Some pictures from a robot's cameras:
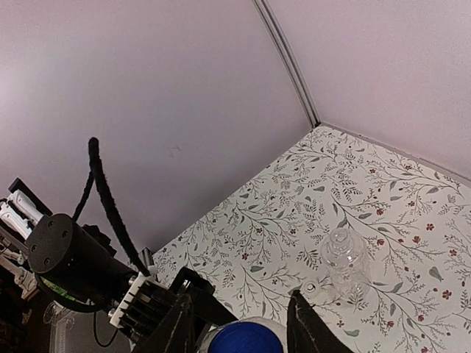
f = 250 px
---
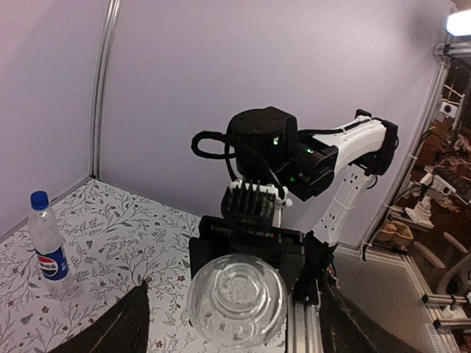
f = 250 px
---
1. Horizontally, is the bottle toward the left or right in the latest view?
left
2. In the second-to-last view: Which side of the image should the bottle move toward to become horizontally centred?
left
